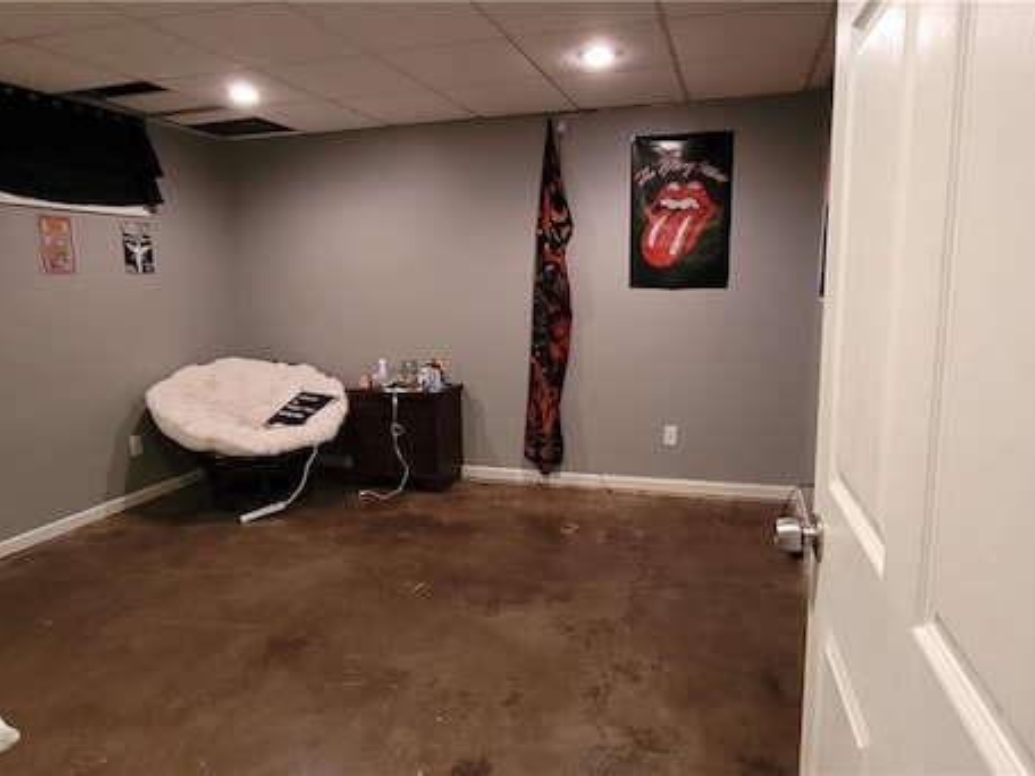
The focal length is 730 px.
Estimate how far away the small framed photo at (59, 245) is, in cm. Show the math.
Opposite edges: (53, 215), (60, 275)
Physical span ≈ 30.9 cm
Span in the image = sqrt((60 - 53)^2 + (275 - 215)^2) = 60 px
Distance = focal length * physical span / span in the image = 730 * 30.9 / 60 = 375.9 cm
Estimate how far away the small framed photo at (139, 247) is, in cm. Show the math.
Opposite edges: (135, 220), (140, 274)
Physical span ≈ 31.9 cm
Span in the image = sqrt((140 - 135)^2 + (274 - 220)^2) = 54 px
Distance = focal length * physical span / span in the image = 730 * 31.9 / 54 = 431.2 cm
